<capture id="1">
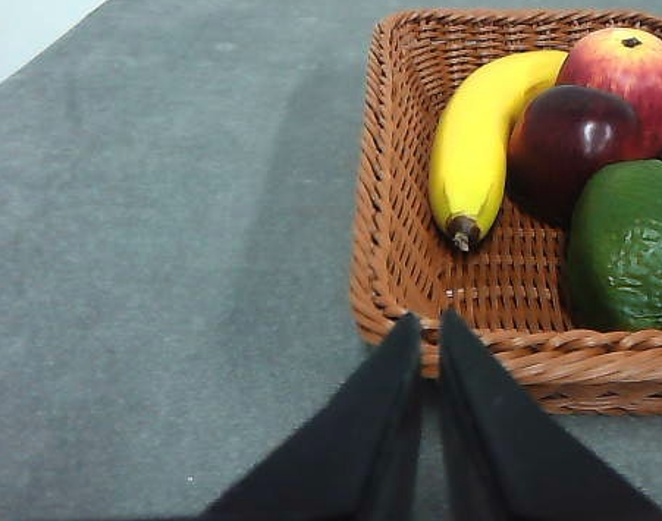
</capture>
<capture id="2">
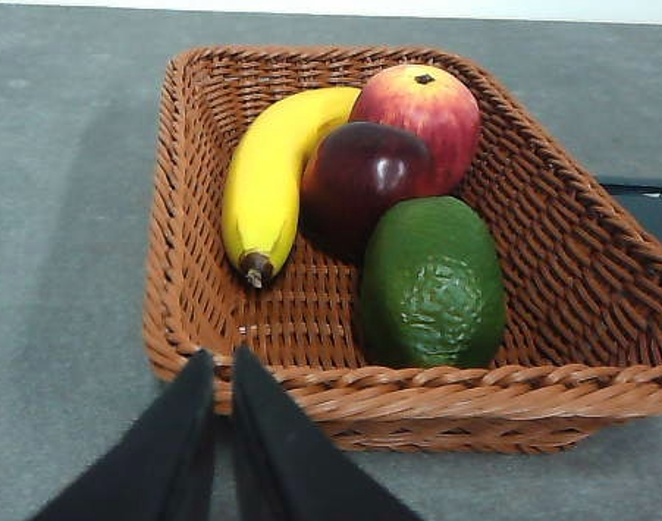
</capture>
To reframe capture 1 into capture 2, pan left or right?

right

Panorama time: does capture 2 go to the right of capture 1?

yes

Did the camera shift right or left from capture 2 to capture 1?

left

